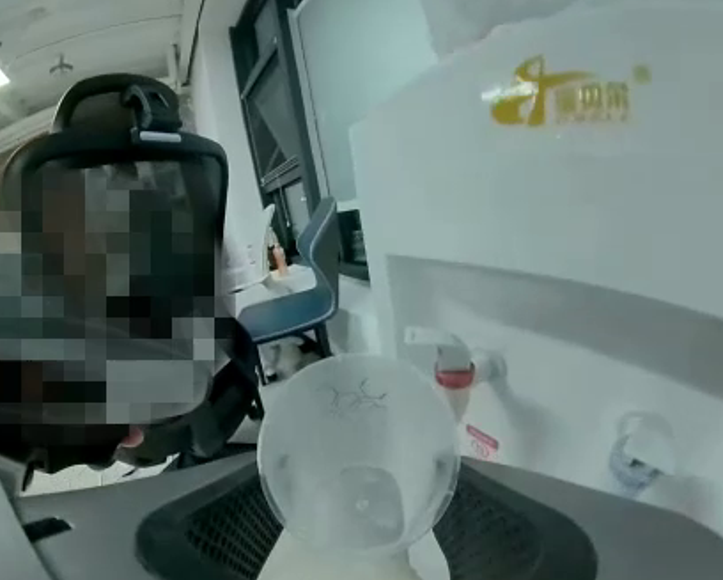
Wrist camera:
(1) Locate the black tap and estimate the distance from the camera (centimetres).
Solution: not in view
